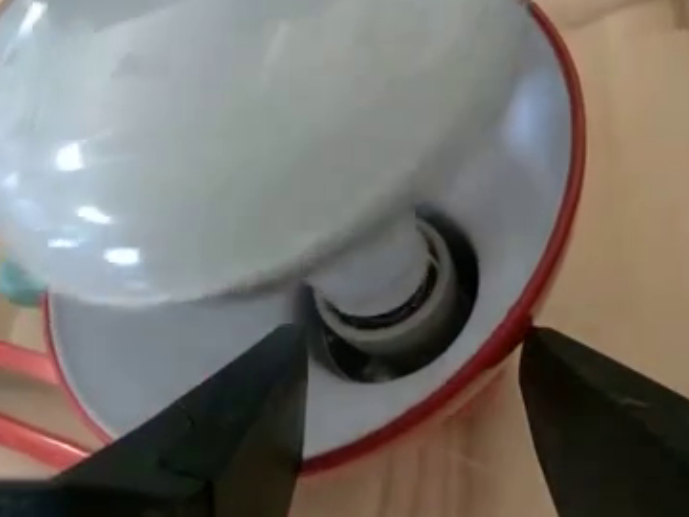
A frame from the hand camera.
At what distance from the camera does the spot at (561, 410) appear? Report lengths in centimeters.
8.7 centimeters
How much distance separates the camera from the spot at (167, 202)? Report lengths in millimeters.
93 millimeters
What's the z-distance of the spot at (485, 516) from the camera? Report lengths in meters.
0.208 meters
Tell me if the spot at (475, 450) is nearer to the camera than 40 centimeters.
yes
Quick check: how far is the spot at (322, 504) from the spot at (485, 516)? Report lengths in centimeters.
5.7 centimeters
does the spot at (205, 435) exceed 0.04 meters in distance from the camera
yes
